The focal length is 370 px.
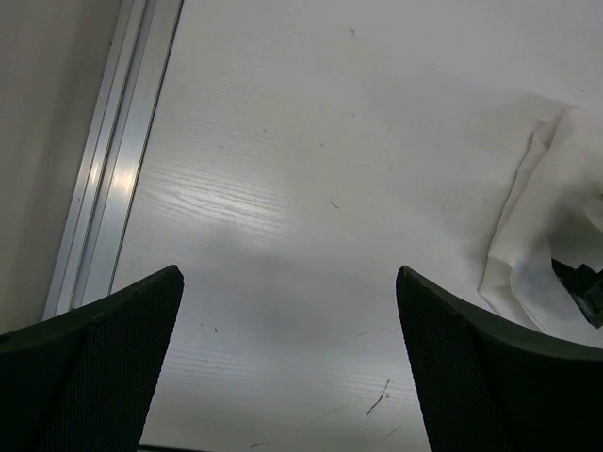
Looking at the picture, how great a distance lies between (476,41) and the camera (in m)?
0.382

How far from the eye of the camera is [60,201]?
313 mm

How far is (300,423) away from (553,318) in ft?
0.965

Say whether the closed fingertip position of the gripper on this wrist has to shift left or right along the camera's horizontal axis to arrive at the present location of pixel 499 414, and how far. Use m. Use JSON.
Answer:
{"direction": "right", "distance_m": 0.044}

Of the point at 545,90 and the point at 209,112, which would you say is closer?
the point at 209,112

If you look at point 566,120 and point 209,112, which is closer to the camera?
point 209,112

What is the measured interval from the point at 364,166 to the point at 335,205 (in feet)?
0.157

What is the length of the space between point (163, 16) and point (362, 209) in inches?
9.82

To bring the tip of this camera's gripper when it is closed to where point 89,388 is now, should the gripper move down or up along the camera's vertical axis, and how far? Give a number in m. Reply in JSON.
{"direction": "down", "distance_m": 0.020}

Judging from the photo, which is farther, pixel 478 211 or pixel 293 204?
pixel 478 211

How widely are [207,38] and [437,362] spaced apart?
32.9cm

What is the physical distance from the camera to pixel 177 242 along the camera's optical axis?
323 millimetres

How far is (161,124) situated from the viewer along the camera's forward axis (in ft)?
1.048

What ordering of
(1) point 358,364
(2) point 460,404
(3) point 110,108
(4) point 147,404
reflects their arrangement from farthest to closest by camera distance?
(1) point 358,364
(3) point 110,108
(4) point 147,404
(2) point 460,404

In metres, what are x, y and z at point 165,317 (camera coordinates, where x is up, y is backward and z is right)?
(-0.031, -0.130, -0.048)

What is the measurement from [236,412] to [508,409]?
31.4 cm

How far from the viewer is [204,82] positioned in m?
0.327

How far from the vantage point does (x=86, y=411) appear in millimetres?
83

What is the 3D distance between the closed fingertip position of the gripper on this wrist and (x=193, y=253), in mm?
197

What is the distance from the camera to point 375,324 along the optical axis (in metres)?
0.360

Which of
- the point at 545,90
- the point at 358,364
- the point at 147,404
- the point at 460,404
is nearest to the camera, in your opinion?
the point at 460,404

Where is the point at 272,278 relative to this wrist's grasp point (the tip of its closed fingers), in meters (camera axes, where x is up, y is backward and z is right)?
(-0.028, -0.190, -0.020)

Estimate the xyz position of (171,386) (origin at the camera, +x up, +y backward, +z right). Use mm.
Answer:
(-138, -322, -114)

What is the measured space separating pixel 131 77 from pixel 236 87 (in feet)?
0.301

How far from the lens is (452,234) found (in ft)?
1.235

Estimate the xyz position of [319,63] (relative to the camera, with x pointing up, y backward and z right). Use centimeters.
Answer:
(15.7, -34.8, 1.7)

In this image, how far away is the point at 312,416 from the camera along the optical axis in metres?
0.348
